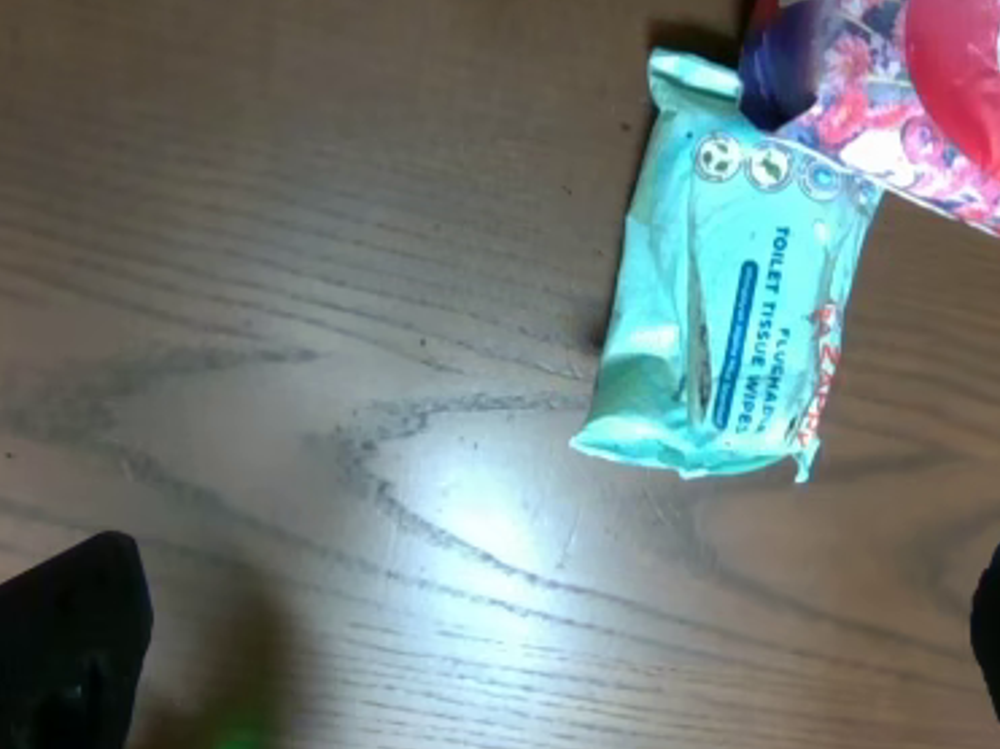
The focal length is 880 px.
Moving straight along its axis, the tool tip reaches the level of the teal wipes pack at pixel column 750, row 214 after 0.16 m.
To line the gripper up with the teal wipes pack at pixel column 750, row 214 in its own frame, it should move 0.05 m to the right and 0.02 m down.
